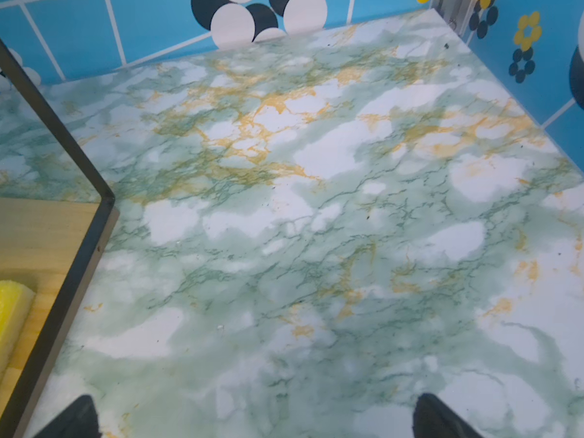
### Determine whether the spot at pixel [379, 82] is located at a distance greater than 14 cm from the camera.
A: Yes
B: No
A

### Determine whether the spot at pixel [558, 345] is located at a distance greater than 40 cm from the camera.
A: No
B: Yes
A

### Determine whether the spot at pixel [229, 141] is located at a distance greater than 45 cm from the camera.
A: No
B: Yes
A

